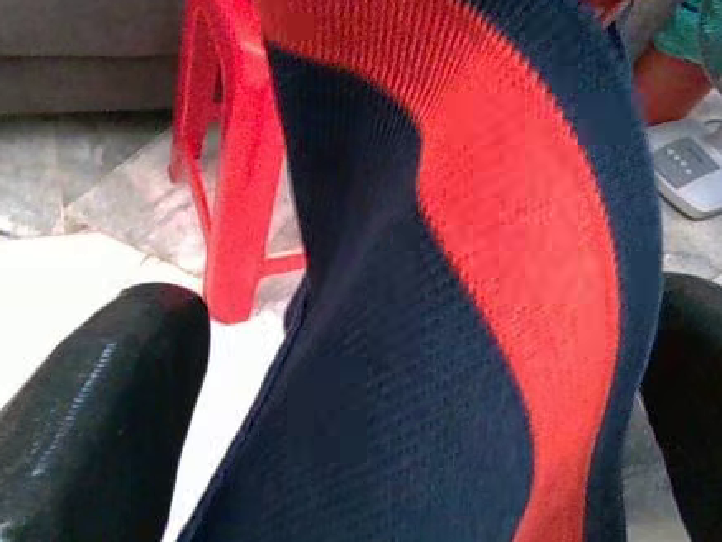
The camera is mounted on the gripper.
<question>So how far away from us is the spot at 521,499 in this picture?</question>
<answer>0.076 m</answer>
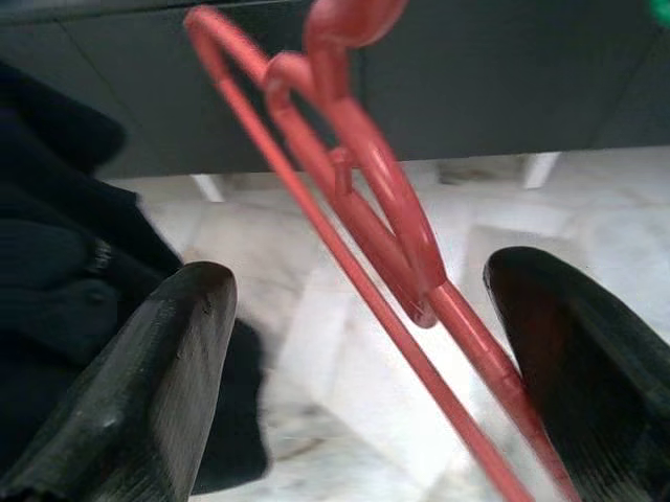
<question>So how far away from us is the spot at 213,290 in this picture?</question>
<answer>0.083 m</answer>
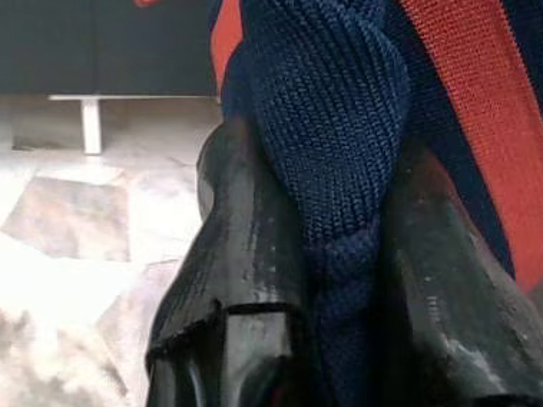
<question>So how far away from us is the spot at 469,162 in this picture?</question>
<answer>0.102 m</answer>
